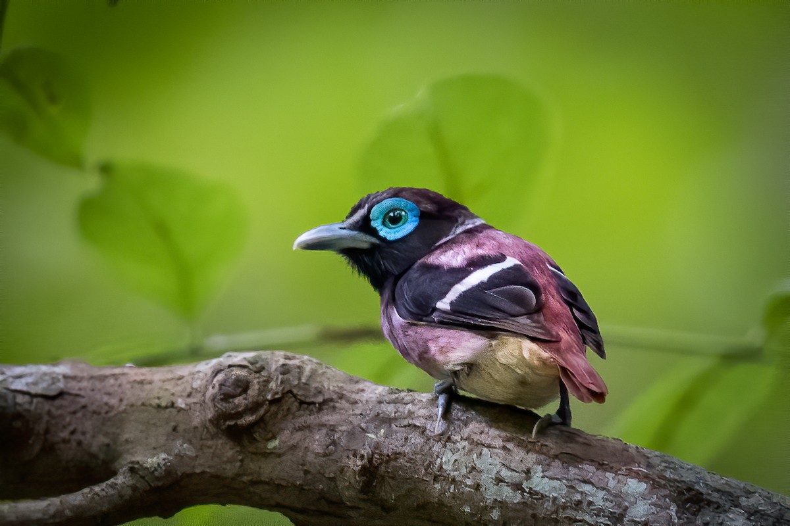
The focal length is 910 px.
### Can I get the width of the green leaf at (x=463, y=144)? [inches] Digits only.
3.1

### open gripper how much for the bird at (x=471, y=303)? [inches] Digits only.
2.2

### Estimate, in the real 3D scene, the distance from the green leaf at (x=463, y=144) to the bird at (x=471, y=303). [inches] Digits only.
3.9

